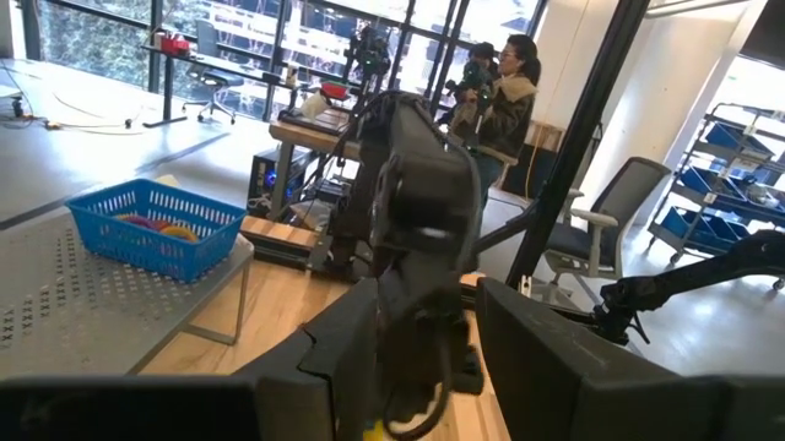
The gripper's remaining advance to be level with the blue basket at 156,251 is 11.0 in.
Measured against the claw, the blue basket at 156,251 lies left.
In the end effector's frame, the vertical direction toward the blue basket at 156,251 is down.
